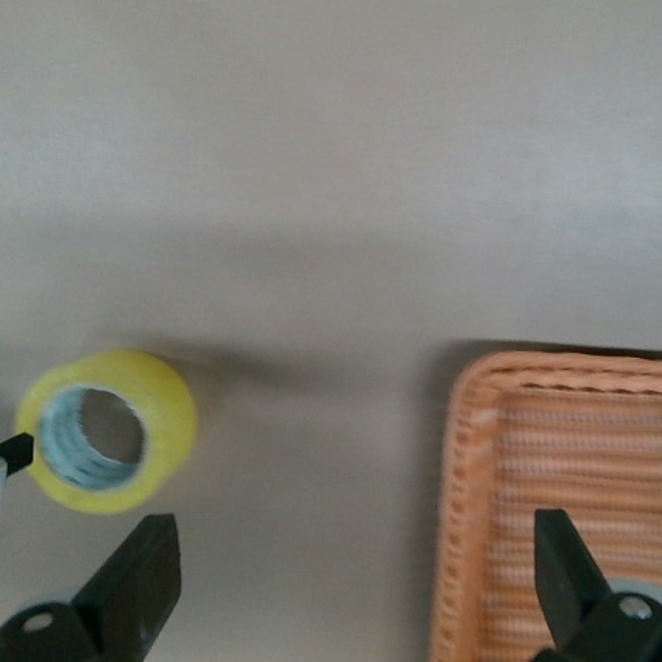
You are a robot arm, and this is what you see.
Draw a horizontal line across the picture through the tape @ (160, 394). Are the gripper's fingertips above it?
no
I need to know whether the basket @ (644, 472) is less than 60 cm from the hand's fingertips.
yes
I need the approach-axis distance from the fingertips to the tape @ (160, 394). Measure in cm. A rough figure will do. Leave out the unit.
25
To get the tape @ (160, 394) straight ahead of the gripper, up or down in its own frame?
down
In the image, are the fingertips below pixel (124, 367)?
yes
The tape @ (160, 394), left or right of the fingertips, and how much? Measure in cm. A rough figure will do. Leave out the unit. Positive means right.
-15
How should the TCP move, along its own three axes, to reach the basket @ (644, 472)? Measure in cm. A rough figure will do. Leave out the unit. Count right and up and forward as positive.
(19, -9, 26)
